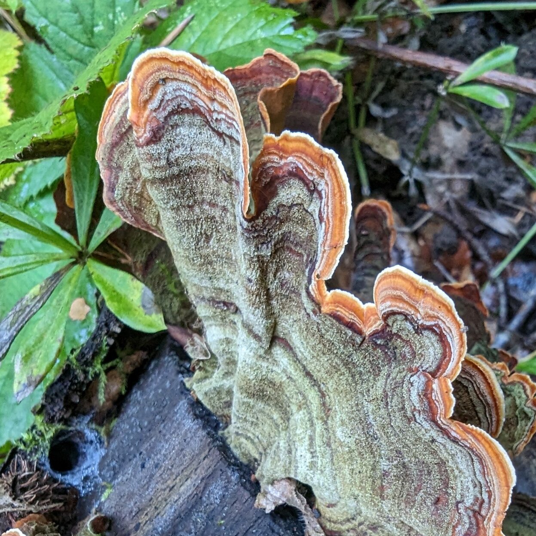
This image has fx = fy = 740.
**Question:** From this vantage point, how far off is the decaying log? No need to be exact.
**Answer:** Approximately 16 centimeters.

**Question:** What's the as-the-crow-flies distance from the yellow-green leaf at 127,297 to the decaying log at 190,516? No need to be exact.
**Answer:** I get 5 centimeters.

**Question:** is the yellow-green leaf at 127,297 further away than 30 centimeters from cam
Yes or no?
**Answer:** No.

